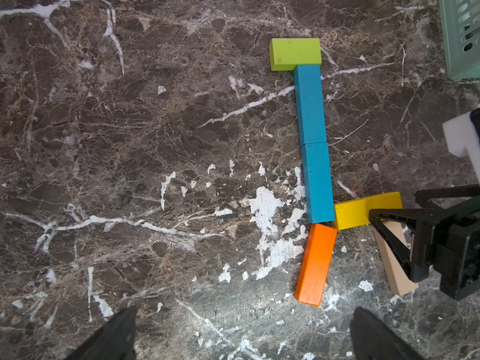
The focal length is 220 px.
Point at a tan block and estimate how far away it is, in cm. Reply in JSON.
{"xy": [401, 284], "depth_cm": 28.7}
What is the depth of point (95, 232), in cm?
24.8
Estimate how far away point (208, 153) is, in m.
0.268
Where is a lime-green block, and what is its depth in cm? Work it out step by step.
Location: (295, 53)
Opposite edges: (269, 55), (321, 52)
Size in pixels = √((321 − 269)² + (55 − 52)²) = 52 px
Real size ≈ 6.4 cm
Depth = focal length × real size ÷ size in pixels = 220 × 6.4 ÷ 52 = 27.1 cm
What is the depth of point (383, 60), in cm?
30.6
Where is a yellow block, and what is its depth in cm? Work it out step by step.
Location: (357, 210)
Opposite edges: (363, 197), (369, 223)
Size in pixels = √((369 − 363)² + (223 − 197)²) = 27 px
Real size ≈ 3.2 cm
Depth = focal length × real size ÷ size in pixels = 220 × 3.2 ÷ 27 = 26.1 cm
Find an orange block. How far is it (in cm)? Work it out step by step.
Location: (315, 264)
Opposite edges: (302, 261), (328, 267)
Size in pixels = √((328 − 302)² + (267 − 261)²) = 27 px
Real size ≈ 3.3 cm
Depth = focal length × real size ÷ size in pixels = 220 × 3.3 ÷ 27 = 26.9 cm
